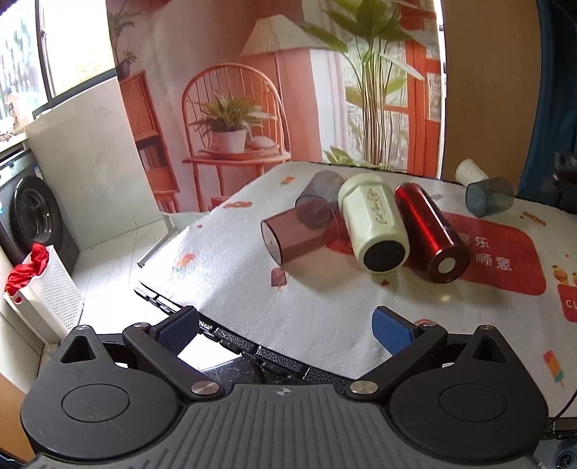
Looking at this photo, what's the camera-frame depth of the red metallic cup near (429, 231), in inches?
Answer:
Around 12.5 in
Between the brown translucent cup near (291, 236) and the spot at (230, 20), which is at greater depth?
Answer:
The spot at (230, 20)
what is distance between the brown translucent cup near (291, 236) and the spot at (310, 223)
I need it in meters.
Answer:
Around 0.040 m
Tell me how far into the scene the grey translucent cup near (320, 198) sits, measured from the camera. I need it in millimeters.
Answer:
Around 400 mm
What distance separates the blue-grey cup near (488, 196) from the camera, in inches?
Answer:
Around 15.0 in
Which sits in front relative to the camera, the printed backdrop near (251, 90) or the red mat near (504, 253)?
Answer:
The red mat
